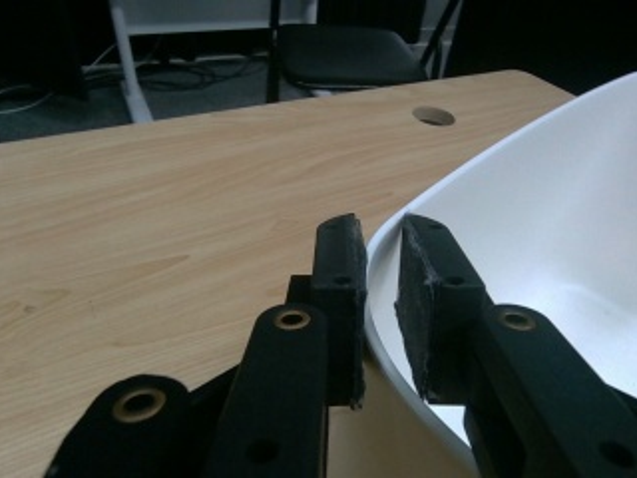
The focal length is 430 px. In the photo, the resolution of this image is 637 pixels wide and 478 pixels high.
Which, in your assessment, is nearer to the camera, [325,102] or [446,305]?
[446,305]

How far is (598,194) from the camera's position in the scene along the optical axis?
258 mm

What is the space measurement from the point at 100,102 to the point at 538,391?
1962 millimetres

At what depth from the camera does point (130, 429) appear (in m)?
0.06

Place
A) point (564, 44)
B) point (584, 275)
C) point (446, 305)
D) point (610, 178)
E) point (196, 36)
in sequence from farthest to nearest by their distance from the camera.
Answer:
1. point (196, 36)
2. point (564, 44)
3. point (584, 275)
4. point (610, 178)
5. point (446, 305)

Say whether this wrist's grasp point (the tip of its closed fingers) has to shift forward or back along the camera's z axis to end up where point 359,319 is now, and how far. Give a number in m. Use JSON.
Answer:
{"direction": "back", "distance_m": 0.033}

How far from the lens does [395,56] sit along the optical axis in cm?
112.8

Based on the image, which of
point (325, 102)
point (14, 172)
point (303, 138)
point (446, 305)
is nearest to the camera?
point (446, 305)

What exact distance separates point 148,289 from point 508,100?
0.50 metres

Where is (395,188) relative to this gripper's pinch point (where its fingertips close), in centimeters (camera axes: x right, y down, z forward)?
(5.2, -5.2, 26.2)

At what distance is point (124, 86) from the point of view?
173.0 centimetres

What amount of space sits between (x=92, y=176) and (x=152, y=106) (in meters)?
1.52

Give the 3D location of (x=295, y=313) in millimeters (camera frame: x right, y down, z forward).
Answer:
(-4, 13, 74)

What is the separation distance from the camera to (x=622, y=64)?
39.11 inches

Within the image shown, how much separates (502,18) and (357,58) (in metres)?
0.50

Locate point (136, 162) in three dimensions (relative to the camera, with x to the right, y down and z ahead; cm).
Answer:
(-15.5, -6.5, 37.4)

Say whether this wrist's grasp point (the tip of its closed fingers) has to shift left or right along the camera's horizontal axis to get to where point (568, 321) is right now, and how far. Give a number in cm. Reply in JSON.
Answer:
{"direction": "right", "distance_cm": 13.8}

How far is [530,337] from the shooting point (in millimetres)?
66

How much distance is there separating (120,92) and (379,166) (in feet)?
5.63

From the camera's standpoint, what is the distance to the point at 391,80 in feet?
3.39

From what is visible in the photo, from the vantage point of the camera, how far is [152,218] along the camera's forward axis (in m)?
0.32

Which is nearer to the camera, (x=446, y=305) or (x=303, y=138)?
(x=446, y=305)

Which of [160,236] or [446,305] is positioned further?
[160,236]

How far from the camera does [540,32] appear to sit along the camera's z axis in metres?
1.14

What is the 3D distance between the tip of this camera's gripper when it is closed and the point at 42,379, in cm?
20.0

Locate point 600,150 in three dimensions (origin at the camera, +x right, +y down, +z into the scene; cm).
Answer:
(16.6, -5.2, 24.6)

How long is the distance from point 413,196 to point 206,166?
0.18m
